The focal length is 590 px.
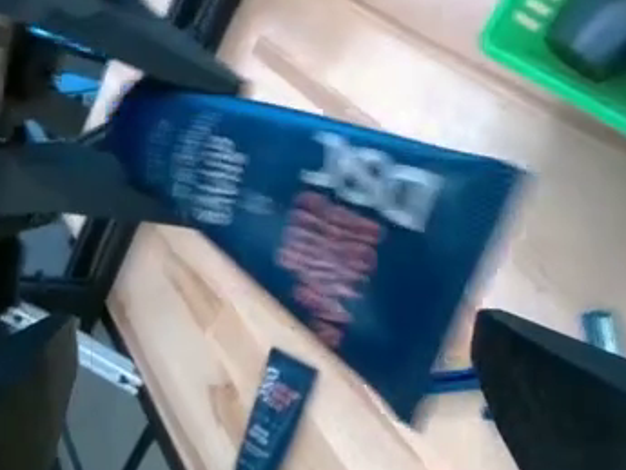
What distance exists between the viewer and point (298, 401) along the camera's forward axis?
0.39 meters

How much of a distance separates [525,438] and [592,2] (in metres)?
0.21

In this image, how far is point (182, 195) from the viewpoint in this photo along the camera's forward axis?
128mm

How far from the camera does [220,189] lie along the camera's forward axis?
0.12 m

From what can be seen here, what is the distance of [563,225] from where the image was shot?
295 millimetres

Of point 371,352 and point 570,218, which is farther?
point 570,218

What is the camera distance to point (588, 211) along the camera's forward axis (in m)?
0.29

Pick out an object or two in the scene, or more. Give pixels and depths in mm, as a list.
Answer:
- tube (318, 247): 103 mm

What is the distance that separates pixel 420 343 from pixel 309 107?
348 mm

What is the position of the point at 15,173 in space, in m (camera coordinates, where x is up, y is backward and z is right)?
(0.017, -0.152, -0.081)

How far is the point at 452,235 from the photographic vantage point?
0.286 ft

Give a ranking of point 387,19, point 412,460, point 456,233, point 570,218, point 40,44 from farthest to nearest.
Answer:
1. point 387,19
2. point 412,460
3. point 570,218
4. point 40,44
5. point 456,233

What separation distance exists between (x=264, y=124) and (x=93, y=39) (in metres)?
0.06

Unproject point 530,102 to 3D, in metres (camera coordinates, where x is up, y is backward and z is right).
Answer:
(0.066, -0.312, 0.107)

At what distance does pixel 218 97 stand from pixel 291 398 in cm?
29.5

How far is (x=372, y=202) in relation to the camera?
0.10 m

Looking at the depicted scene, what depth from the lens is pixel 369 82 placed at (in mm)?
386

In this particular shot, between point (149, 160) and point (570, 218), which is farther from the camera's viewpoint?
point (570, 218)
